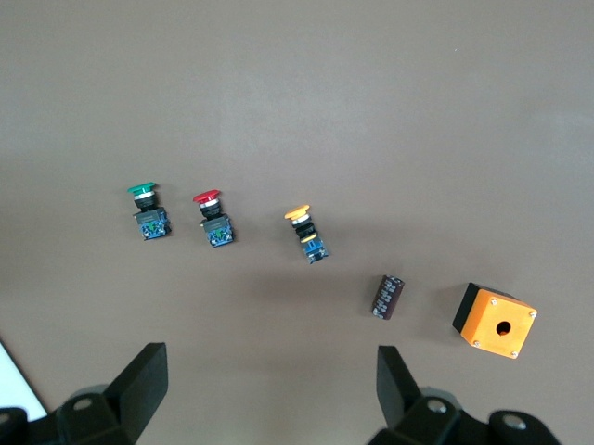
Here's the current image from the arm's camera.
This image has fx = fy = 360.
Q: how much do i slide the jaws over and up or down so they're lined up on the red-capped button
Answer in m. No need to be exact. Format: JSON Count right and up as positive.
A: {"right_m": -0.12, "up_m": 0.06}
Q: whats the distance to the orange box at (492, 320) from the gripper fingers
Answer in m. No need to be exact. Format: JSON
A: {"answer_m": 0.44}
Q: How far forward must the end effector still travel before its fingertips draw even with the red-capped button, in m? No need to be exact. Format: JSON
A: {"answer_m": 0.34}
